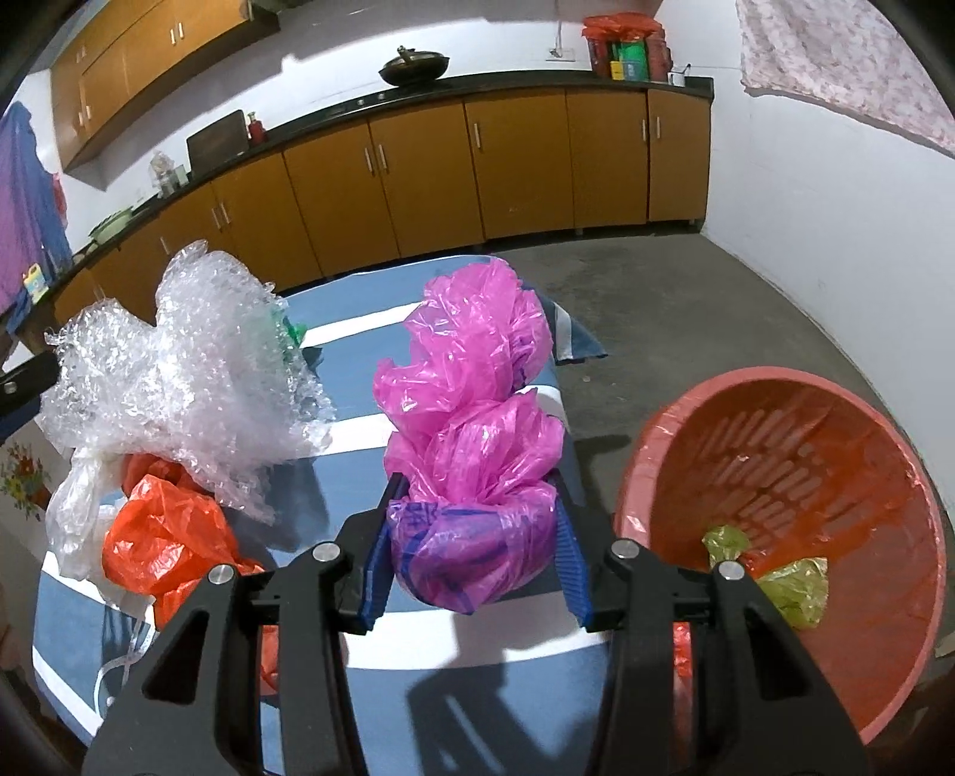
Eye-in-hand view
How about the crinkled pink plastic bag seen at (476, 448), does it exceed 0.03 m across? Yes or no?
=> yes
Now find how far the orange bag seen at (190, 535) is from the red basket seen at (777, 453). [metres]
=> 0.394 m
